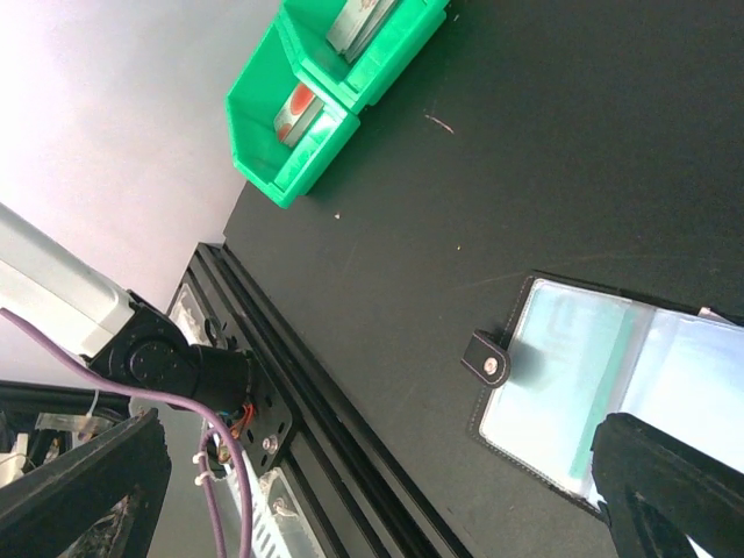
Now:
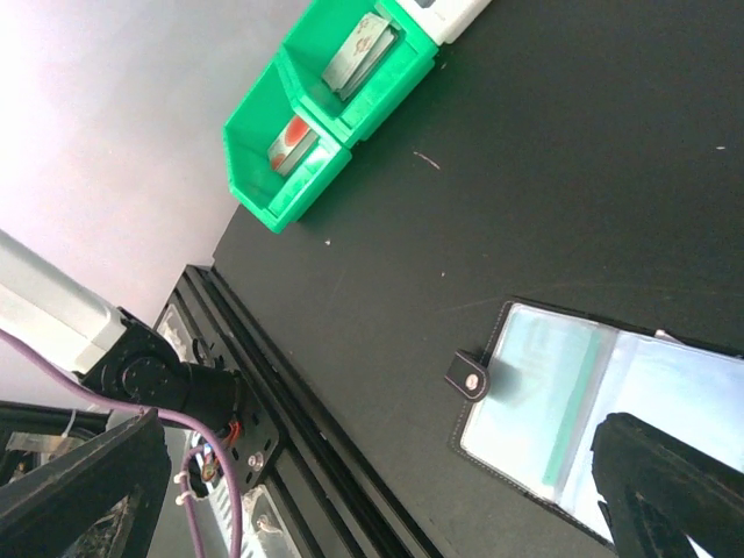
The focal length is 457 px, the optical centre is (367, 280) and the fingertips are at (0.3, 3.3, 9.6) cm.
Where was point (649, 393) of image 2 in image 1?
[691, 379]
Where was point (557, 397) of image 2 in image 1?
[586, 383]
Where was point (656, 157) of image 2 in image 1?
[700, 107]
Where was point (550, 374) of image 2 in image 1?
[577, 358]
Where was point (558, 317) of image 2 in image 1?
[586, 294]
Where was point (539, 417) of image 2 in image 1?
[566, 404]
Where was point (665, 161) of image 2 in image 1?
[712, 111]
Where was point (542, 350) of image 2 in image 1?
[568, 331]
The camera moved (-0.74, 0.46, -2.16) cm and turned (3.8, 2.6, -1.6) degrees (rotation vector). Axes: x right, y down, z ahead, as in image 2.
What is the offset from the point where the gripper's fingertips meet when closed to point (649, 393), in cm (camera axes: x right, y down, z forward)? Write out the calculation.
Same point in image 1: (691, 379)
Lens distortion: small
Corrected for the turn = (691, 379) rotated by (-3.8, -2.6, 1.6) degrees = (663, 416)
Disparity in y = 416 - 393 = 23 px
Pixels from centre = 416 - 280 = 136 px
Depth = (focal length * move down - pixels from centre * move ahead) / disparity = (457 * 0.46 - 136 * (-2.16)) / 23 = (210.22 - (-293.76)) / 23 = 503.98 / 23 = 21.9 cm
Right of the camera ~ 13.7 cm
Down from the camera ~ 5.5 cm
Offset = (right, down, depth) - fingertips = (13.7, 5.5, 21.9) - (0.3, 3.3, 9.6) = (13.4, 2.2, 12.3) cm
Between the fingers? no
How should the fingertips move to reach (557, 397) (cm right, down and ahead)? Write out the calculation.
Same point in image 1: (586, 383)
Lens distortion: small
Corrected for the turn = (586, 383) rotated by (-3.8, -2.6, 1.6) degrees = (561, 419)
Disparity in y = 419 - 397 = 22 px
Pixels from centre = 419 - 280 = 139 px
Depth = (focal length * move down - pixels from centre * move ahead) / disparity = (457 * 0.46 - 139 * (-2.16)) / 22 = (210.22 - (-300.24)) / 22 = 510.46 / 22 = 23.2 cm
Right of the camera ~ 9.8 cm
Down from the camera ~ 6.0 cm
Offset = (right, down, depth) - fingertips = (9.8, 6.0, 23.2) - (0.3, 3.3, 9.6) = (9.5, 2.7, 13.6) cm
Between the fingers? no
